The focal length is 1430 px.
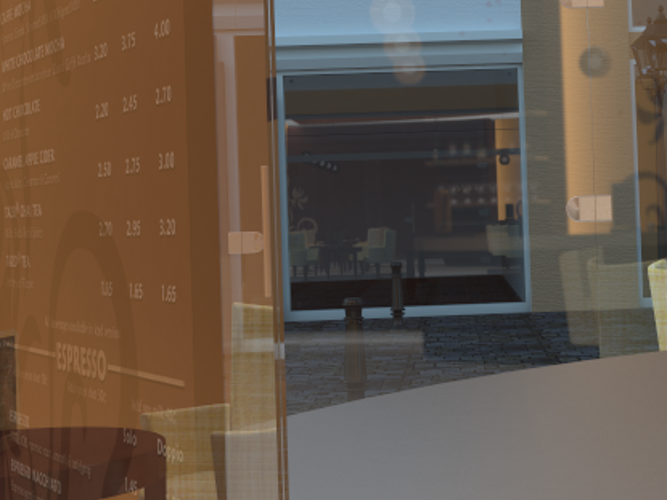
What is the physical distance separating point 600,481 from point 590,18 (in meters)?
5.72

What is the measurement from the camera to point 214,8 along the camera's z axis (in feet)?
1.00

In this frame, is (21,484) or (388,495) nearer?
(21,484)

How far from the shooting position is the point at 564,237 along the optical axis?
656cm

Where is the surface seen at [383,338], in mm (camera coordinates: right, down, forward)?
(233, 407, 6647)

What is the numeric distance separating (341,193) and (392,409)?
5.18m

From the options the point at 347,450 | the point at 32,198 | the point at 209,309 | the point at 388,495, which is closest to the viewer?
the point at 209,309

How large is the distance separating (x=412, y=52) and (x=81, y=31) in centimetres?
629

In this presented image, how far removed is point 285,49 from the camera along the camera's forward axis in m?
6.65

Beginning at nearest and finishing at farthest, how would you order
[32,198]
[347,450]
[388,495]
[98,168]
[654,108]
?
[98,168], [32,198], [388,495], [347,450], [654,108]

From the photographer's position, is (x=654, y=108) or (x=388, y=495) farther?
(x=654, y=108)

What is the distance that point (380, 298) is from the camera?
21.8 feet

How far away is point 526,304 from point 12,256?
20.4ft

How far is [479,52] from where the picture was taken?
658cm

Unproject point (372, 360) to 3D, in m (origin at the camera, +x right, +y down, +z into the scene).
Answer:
(0.18, 0.51, 6.66)

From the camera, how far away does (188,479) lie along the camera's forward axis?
12.9 inches

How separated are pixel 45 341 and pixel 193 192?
13cm

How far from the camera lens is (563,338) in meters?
6.58

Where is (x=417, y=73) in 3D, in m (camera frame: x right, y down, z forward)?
(0.39, -0.82, 6.61)

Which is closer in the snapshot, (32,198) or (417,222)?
(32,198)

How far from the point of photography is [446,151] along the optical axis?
6605 mm

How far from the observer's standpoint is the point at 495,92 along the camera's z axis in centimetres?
658

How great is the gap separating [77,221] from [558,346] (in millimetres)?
6300
